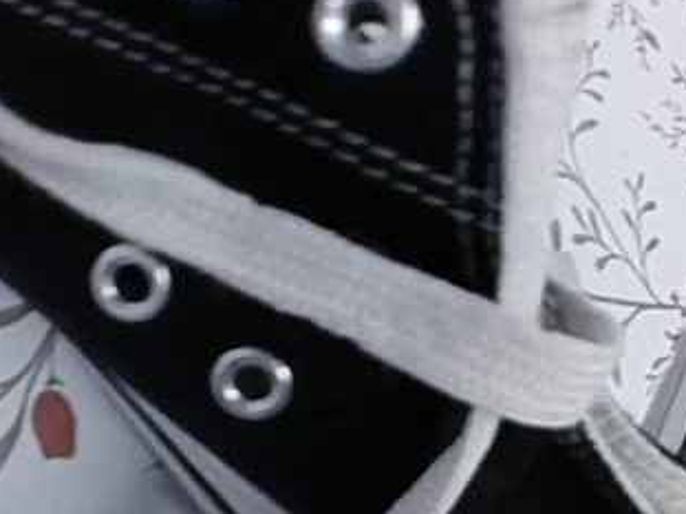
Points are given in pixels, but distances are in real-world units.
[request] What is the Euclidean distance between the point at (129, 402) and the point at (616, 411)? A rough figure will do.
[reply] 3 inches
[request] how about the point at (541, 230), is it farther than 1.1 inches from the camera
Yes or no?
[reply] yes
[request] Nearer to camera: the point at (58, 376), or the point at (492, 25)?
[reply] the point at (492, 25)
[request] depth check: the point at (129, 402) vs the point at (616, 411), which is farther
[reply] the point at (129, 402)
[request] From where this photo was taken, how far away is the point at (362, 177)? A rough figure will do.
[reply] 3 inches
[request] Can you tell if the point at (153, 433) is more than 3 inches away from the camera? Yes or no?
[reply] yes
